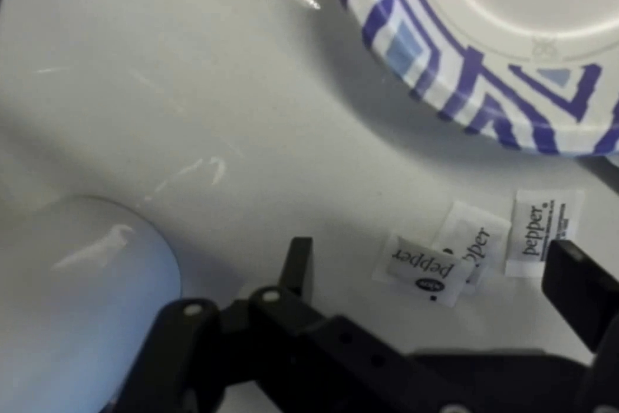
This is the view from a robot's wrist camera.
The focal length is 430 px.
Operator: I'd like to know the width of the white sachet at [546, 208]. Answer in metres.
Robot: 0.025 metres
